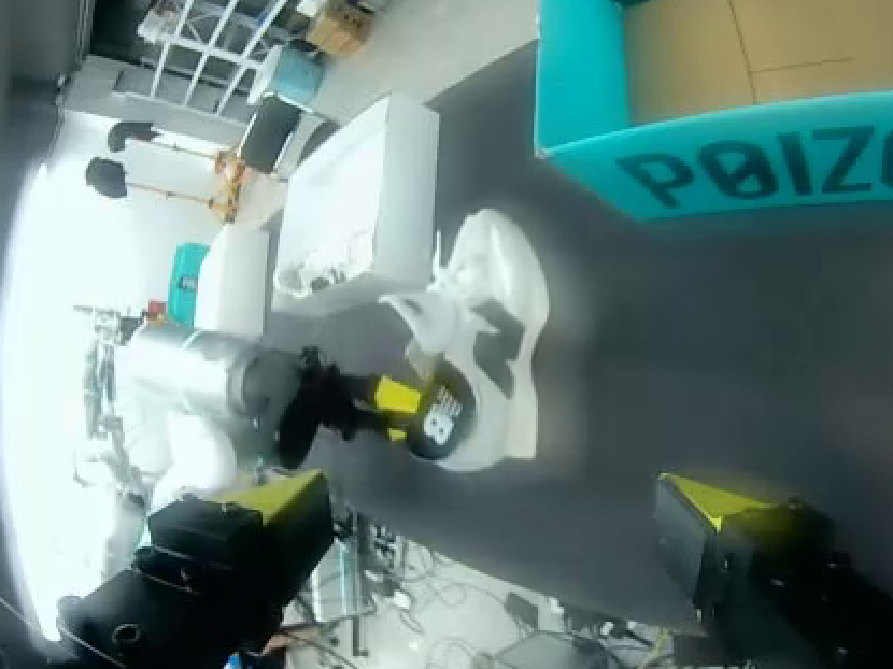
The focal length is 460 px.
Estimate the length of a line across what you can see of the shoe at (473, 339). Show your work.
Actual size: about 25.5 cm
Opposite edges: (456, 238), (494, 463)
Size in the image = sqrt((494 - 456)^2 + (463 - 238)^2) = 228 px
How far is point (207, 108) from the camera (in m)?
3.774
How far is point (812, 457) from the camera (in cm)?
28.7
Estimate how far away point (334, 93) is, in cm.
295.0
